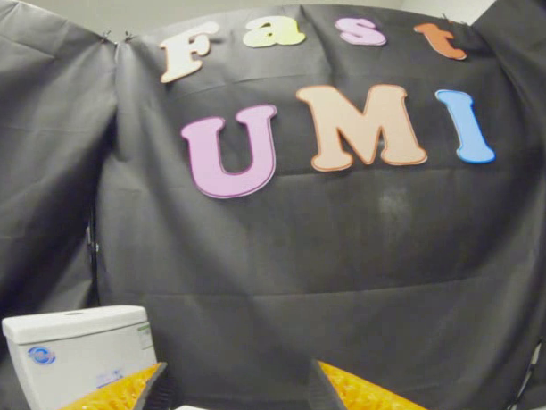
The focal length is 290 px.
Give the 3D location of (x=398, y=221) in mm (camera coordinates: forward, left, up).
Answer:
(730, -334, -40)

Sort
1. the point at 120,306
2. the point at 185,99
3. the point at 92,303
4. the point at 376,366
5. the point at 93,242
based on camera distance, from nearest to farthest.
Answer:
1. the point at 120,306
2. the point at 376,366
3. the point at 92,303
4. the point at 93,242
5. the point at 185,99

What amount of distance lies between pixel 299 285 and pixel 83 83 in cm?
107.5

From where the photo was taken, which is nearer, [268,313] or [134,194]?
[268,313]

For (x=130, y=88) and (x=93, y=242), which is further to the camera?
(x=130, y=88)

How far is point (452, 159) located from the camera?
0.742 meters

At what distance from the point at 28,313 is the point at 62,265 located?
0.665 ft

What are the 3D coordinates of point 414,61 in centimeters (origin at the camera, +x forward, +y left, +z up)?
(81.9, -49.7, 60.2)

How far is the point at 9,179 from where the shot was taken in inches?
21.48

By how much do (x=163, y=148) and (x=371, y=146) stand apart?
62.9cm

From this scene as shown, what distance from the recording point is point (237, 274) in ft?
2.491

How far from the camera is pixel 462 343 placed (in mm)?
639

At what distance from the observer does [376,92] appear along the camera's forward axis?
0.792 m

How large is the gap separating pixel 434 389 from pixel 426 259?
1.527 feet

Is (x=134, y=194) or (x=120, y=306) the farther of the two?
(x=134, y=194)

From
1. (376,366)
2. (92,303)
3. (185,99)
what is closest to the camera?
(376,366)

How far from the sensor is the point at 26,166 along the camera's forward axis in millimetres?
598

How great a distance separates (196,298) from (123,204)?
0.420 meters

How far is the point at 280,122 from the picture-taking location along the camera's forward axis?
81.5 cm

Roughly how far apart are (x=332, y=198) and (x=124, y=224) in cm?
62.7

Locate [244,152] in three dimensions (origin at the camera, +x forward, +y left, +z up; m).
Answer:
(0.829, 0.078, 0.176)

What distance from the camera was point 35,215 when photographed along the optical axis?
0.607 m

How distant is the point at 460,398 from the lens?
1.914 ft
